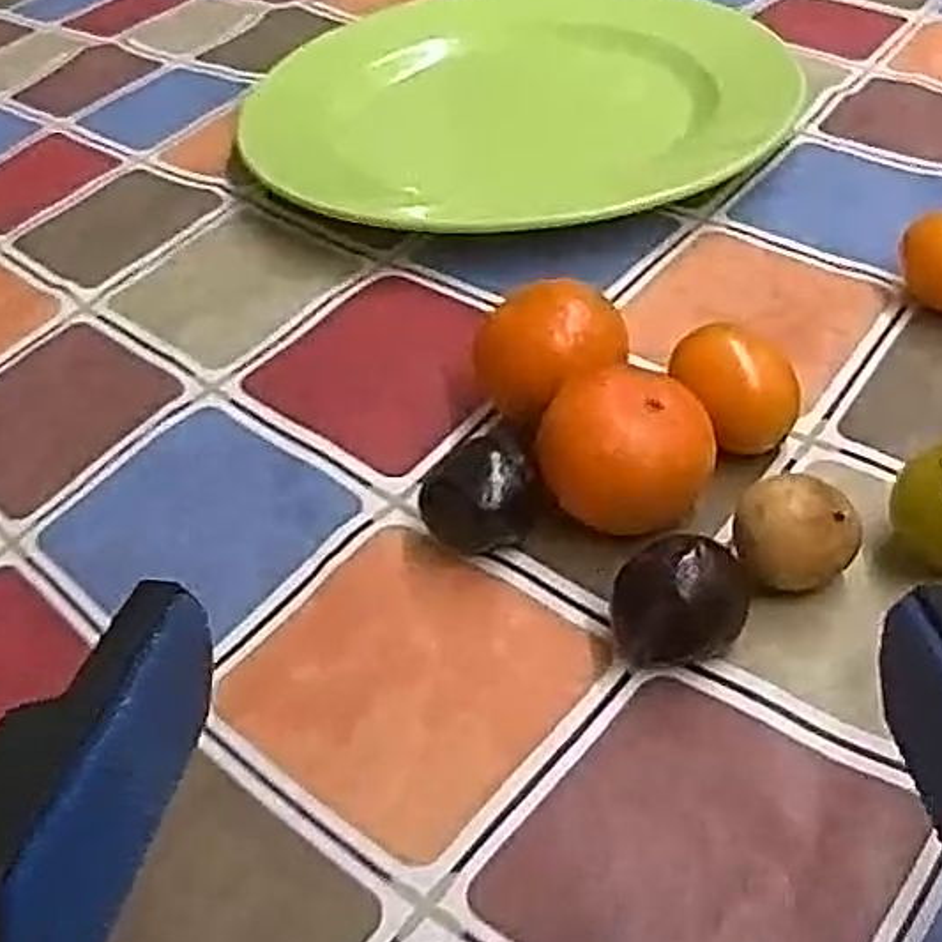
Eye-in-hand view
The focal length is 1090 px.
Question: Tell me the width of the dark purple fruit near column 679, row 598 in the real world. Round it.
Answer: 3 centimetres

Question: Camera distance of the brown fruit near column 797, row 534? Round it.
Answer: 22 centimetres

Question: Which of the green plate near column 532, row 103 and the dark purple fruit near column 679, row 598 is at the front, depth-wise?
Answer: the dark purple fruit

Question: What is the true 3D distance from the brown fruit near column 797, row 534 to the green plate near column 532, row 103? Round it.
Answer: 25 centimetres

